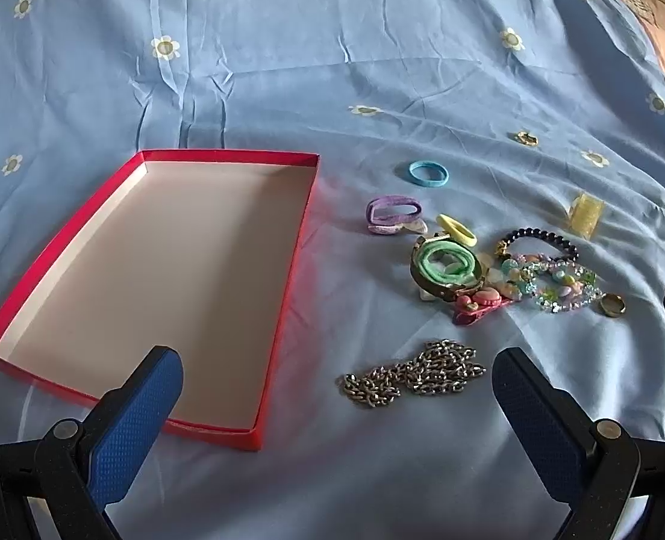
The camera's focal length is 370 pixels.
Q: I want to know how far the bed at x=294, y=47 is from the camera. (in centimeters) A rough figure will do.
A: About 51 cm.
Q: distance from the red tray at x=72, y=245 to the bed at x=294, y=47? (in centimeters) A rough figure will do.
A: Close to 44 cm.
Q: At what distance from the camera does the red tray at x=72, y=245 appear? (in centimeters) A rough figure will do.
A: Maybe 27 cm.
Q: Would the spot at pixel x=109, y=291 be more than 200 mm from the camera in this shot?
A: yes
